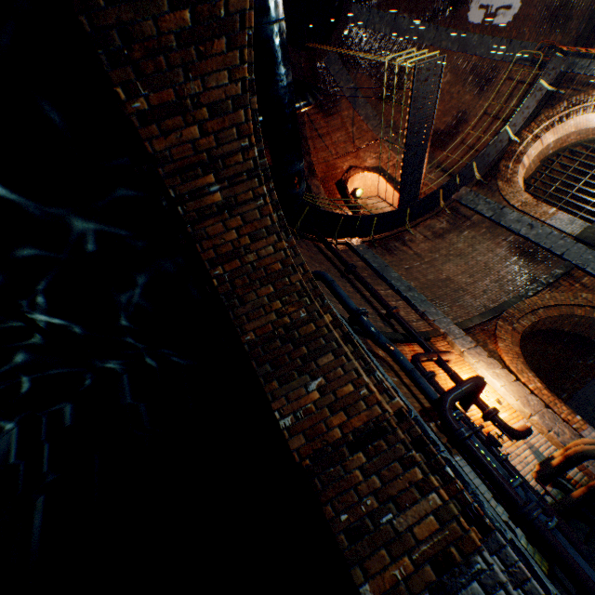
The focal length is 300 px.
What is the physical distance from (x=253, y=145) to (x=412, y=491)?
2.76 meters

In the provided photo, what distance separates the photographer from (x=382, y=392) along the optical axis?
9.46ft

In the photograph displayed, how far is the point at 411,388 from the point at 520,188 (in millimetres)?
10593

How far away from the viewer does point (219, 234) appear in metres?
2.46

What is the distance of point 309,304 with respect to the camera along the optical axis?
9.39 feet

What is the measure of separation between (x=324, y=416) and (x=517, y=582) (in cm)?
161

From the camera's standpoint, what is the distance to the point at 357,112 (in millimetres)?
14555

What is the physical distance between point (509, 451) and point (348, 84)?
1579cm

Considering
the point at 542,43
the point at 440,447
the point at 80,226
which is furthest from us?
the point at 542,43

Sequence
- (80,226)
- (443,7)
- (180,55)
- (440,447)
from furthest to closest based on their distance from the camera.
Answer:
1. (443,7)
2. (440,447)
3. (80,226)
4. (180,55)

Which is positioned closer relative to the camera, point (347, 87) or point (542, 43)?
point (542, 43)

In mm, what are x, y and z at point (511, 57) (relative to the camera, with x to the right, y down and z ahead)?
(8554, -9593, 11875)

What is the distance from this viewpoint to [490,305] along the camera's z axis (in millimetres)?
9562

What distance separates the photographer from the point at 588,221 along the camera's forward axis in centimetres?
1727

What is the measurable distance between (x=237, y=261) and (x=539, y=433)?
7676 mm

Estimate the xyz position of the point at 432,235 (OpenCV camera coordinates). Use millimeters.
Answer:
(5520, -2523, 12141)

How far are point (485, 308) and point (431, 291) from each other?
65.7 inches

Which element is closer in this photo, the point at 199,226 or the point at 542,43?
the point at 199,226

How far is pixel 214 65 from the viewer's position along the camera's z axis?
1.64 metres

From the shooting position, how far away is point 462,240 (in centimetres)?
1161

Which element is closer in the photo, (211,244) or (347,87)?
(211,244)

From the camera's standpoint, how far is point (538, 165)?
44.5 feet

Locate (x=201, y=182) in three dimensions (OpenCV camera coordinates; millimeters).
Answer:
(-700, -835, 2164)
